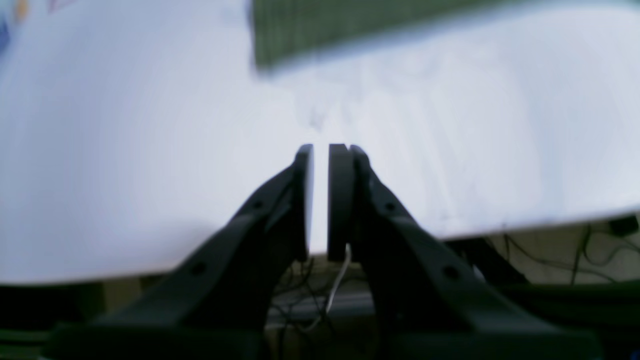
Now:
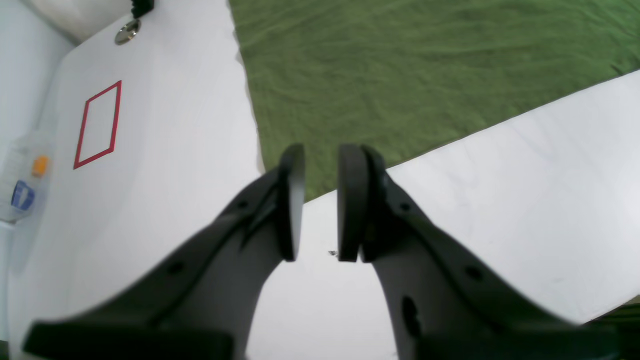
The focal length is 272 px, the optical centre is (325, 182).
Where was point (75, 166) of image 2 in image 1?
out of view
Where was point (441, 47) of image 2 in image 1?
out of view
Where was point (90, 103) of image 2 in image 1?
out of view
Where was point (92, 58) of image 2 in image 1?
out of view
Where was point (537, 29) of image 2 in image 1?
out of view
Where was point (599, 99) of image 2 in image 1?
out of view
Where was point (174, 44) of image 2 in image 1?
out of view
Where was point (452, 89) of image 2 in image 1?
out of view
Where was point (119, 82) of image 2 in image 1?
out of view
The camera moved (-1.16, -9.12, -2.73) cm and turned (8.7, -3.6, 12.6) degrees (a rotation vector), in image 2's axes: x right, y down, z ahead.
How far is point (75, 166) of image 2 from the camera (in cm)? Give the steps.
Same point in image 1: out of view, so can't triangulate
Depth by eye ≈ 44.8 cm
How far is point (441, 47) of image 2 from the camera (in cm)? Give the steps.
Same point in image 1: out of view, so can't triangulate
Depth by eye ≈ 28.5 cm
